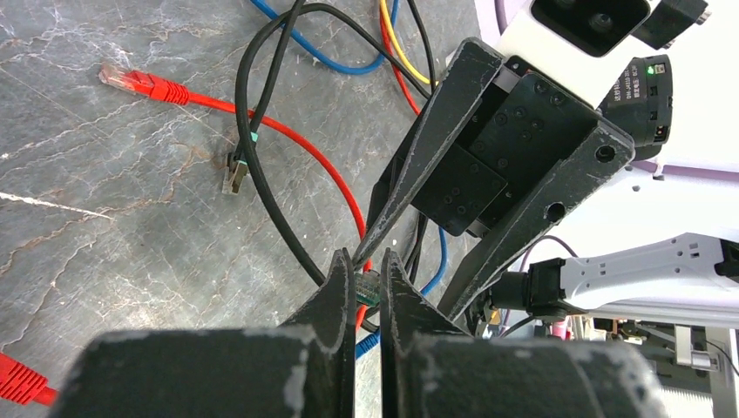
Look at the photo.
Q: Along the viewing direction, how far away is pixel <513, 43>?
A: Its depth is about 185 mm.
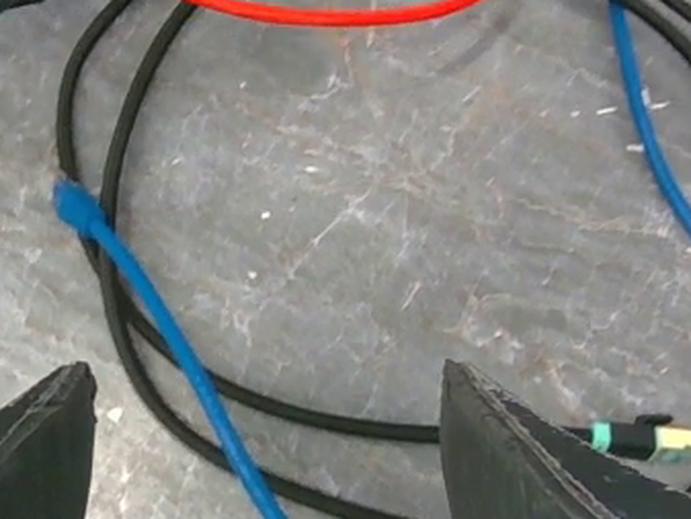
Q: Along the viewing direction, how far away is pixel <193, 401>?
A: Its depth is about 321 mm.
